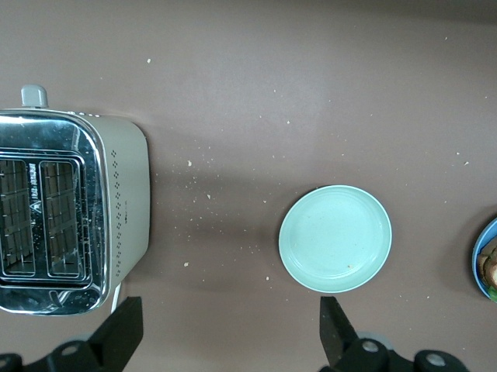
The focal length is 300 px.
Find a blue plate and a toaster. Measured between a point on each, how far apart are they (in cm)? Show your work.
Blue plate: pixel (335, 232), depth ≈ 54.0 cm
Toaster: pixel (74, 176), depth ≈ 33.4 cm
Offset in the image plane ≈ 36.1 cm
Depth offset = 54.0 - 33.4 = 20.6 cm
Straight-line distance = √(offset in the image plane² + depth offset²) = √(36.1² + 20.6²) = 41.6 cm
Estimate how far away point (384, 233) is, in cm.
53.4
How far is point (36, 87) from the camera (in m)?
0.365
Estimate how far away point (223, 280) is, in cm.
55.9
